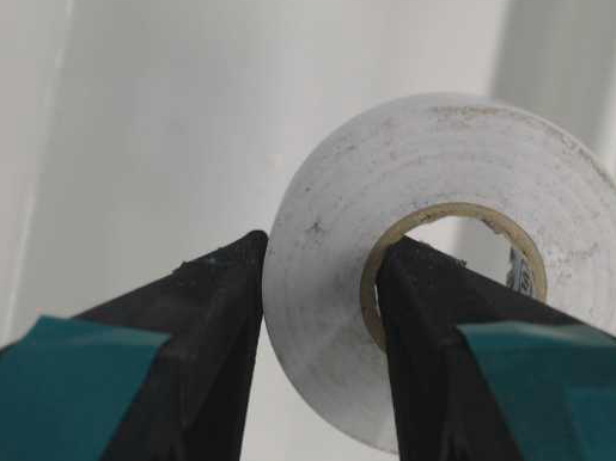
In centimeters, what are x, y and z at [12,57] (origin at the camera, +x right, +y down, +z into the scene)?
(-10.7, -6.3, 27.5)

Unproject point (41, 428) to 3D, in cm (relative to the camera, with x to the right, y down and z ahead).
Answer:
(-3.1, 2.3, 8.9)

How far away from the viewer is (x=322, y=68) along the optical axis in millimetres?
288

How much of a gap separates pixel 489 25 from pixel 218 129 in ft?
0.36

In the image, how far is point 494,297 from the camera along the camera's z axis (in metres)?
0.11

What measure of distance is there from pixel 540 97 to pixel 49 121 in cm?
18.7

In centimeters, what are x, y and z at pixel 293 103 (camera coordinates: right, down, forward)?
(-0.5, -4.8, 28.9)

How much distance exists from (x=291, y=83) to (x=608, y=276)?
0.17 meters

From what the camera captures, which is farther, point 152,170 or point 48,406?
point 152,170

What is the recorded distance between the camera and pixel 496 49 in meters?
0.28

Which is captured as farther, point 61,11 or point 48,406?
point 61,11

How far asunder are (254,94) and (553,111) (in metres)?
0.11

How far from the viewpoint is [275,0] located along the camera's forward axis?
28.8 cm

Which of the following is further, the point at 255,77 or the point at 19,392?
the point at 255,77

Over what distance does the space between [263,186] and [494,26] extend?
0.11m

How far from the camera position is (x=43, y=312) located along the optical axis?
11.4 cm

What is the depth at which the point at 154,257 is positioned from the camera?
0.15 metres

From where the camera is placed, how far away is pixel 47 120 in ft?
0.97

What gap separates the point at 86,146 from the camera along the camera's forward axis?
0.972ft

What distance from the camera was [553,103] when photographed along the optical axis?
273mm

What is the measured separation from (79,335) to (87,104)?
0.684 feet
